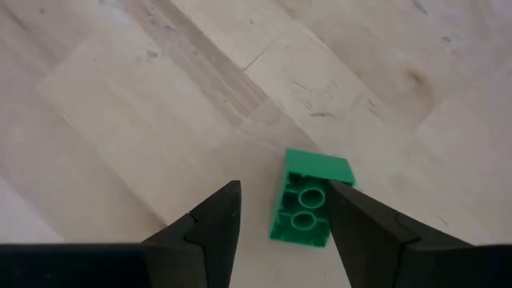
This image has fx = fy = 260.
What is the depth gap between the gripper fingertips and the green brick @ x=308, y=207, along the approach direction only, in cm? Roughly 1.9 cm.
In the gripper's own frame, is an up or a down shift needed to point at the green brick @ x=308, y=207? It's down in the gripper's frame.
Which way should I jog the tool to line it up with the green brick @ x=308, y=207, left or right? The green brick @ x=308, y=207? right.
